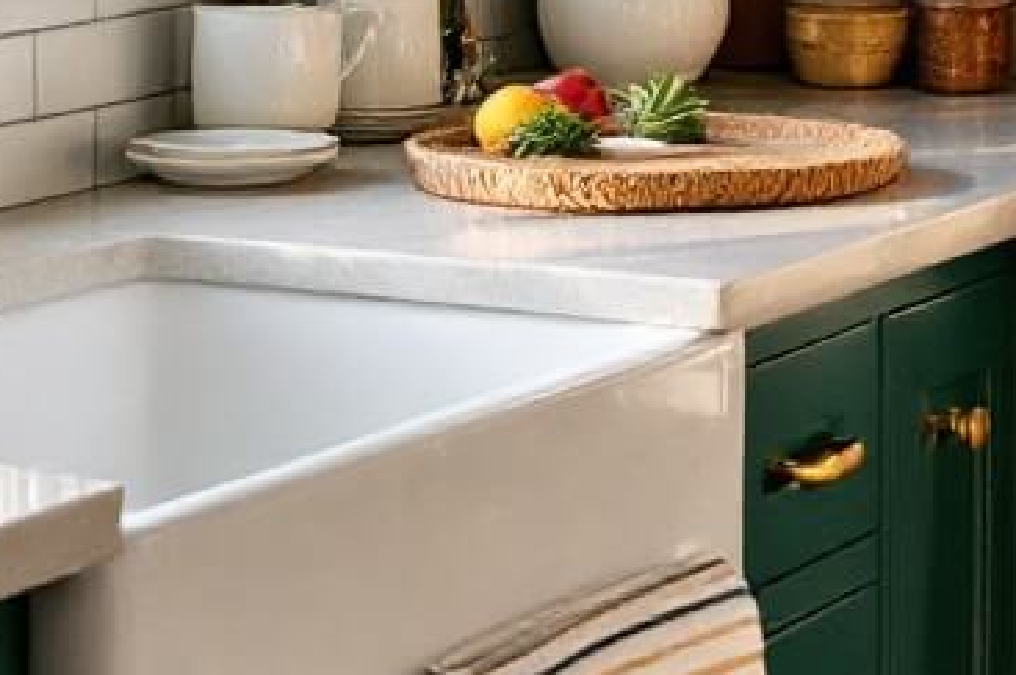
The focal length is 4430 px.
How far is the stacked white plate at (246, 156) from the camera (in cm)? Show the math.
Edges: (124, 157), (338, 157)
True size ≈ 18.0 cm
Apparent size = 338 - 124 = 214 px
Depth = focal length × true size / apparent size = 4430 × 18.0 / 214 = 372.6 cm
